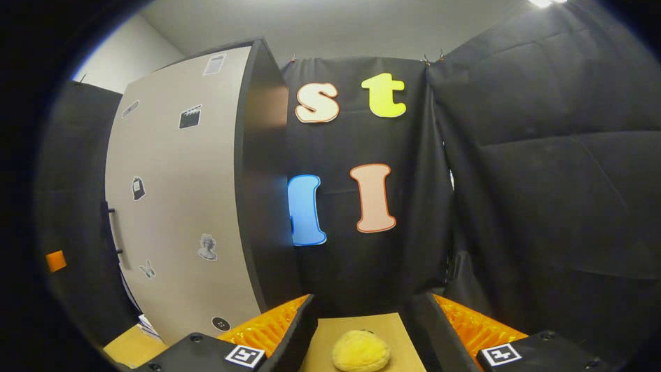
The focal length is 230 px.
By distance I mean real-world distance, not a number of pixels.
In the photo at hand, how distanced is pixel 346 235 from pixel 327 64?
94.4 cm

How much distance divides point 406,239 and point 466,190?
35.2 cm

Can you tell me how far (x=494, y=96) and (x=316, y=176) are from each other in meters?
0.756

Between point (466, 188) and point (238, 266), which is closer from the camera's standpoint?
point (238, 266)

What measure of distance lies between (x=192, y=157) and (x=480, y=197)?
2.649ft

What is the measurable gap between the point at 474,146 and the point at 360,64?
748 mm

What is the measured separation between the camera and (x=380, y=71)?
38.28 inches

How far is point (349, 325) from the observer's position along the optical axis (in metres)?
0.684

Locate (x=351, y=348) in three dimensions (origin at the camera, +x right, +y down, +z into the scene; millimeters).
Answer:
(32, 488, 450)

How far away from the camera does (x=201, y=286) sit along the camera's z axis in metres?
0.339

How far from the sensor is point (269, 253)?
18.68 inches

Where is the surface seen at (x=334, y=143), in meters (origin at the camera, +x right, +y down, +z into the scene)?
(0.012, -0.205, 0.937)

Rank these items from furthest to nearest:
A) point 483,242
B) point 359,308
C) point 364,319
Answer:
point 359,308, point 364,319, point 483,242

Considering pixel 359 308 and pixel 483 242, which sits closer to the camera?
pixel 483 242

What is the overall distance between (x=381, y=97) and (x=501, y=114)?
0.565m

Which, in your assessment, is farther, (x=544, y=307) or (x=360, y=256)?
(x=360, y=256)

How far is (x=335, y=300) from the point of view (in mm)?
883

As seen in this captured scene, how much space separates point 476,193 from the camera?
2.123 feet

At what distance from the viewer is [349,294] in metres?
0.882

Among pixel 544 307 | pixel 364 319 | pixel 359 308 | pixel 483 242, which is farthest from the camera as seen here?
pixel 359 308

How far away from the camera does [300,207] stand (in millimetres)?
880

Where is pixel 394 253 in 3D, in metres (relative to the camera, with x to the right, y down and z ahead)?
(0.270, 0.328, 0.892)

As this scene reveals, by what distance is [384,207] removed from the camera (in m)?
0.903
